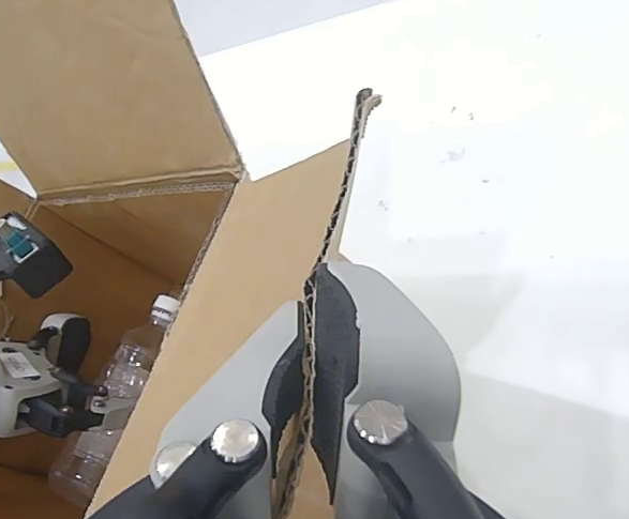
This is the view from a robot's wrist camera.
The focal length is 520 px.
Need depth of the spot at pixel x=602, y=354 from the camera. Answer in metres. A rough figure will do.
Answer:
0.25 metres.
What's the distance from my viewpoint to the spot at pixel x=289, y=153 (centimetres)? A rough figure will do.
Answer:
53 centimetres.
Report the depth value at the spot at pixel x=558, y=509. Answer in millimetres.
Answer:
229 millimetres.
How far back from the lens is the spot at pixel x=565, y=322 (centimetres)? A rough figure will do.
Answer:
27 centimetres.
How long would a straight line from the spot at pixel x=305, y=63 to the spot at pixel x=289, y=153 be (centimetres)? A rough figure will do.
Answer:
13 centimetres.
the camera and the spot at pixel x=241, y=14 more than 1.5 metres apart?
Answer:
Yes.
